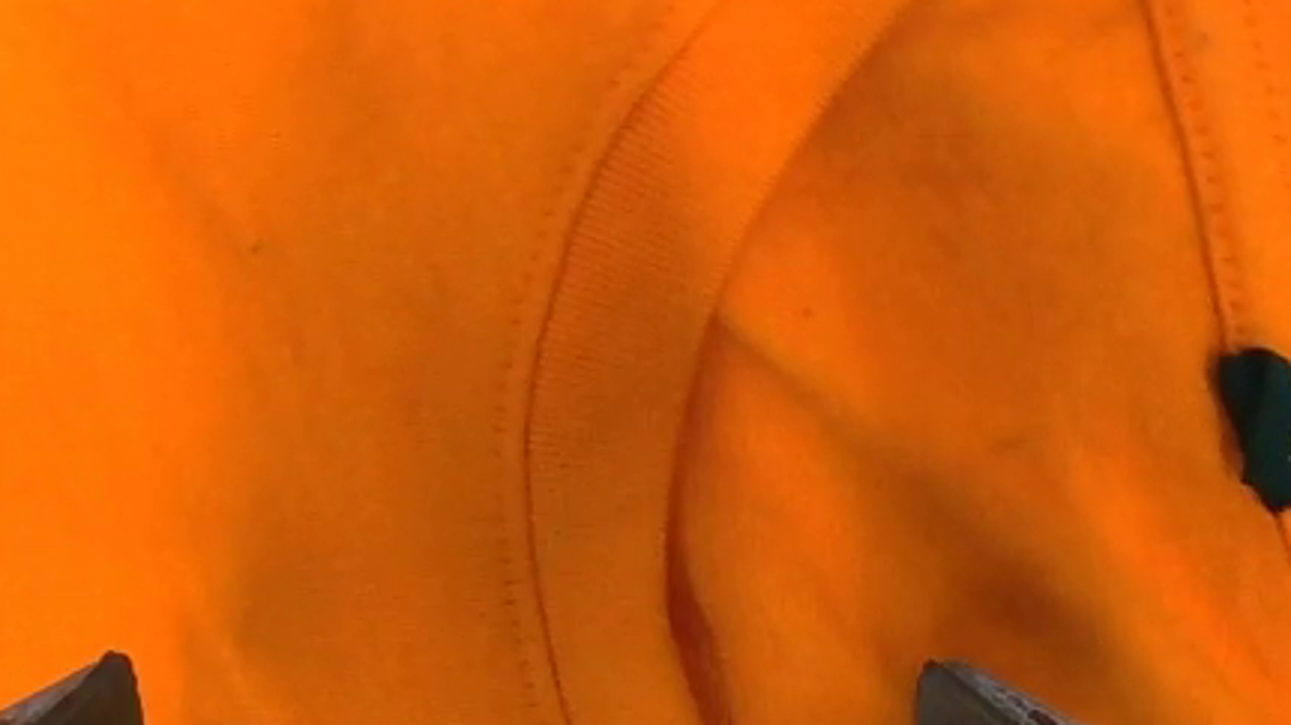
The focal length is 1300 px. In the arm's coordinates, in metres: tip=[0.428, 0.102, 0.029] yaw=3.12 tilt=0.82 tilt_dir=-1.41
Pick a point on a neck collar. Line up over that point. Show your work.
Neck collar: pixel (609, 501)
Spot straight below the gripper: (545, 669)
Error right in the picture ≈ 0.009 m
Error up in the picture ≈ 0.021 m
Picture right, in the arm's axes = (cos(yaw), sin(yaw)) = (cos(3.12), sin(3.12)) = (-1.000, 0.022)
Picture up, in the arm's axes = (-sin(yaw), cos(yaw)) = (-0.022, -1.000)
Move = error right * picture right + error up * picture up = 0.009 * (-1.000, 0.022) + 0.021 * (-0.022, -1.000) = (-0.009, -0.021) m
Goal = tip + move = (0.428, 0.102) + (-0.009, -0.021) = (0.419, 0.081) m
Length of the move = sqrt((-0.009)^2 + (-0.021)^2) = 0.023 m
Already lined up (within 0.02 m)? 0.023 >= 0.02, so no
